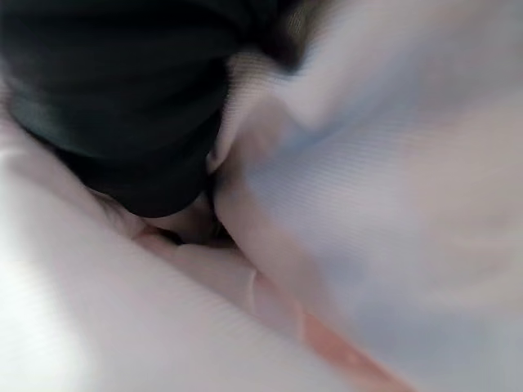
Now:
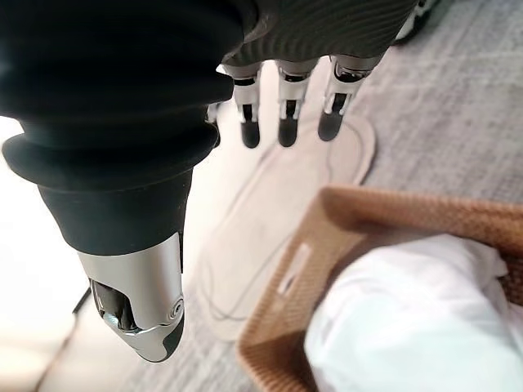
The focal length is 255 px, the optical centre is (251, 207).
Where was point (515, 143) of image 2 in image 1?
out of view
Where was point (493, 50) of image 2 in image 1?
out of view
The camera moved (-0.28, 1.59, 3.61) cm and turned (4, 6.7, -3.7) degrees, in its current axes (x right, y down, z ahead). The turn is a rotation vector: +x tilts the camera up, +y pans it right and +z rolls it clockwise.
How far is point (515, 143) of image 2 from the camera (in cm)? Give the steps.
Match in image 1: out of view, so can't triangulate
Depth ≈ 42.5 cm
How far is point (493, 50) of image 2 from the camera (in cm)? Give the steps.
Match in image 1: out of view, so can't triangulate
Depth ≈ 51.5 cm
